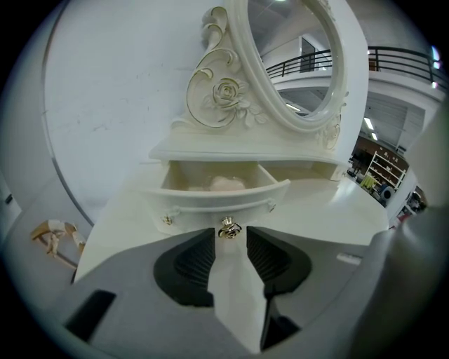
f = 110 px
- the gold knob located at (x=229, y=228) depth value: 4 in
